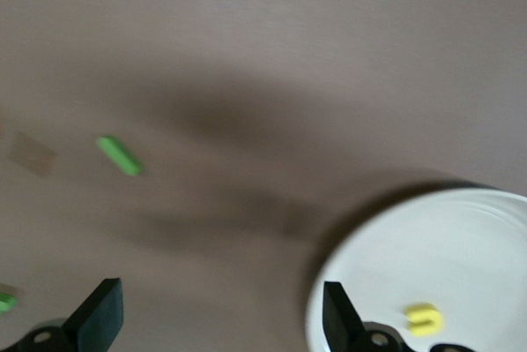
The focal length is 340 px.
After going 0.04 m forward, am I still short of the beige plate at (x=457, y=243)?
yes
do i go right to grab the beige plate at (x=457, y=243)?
yes
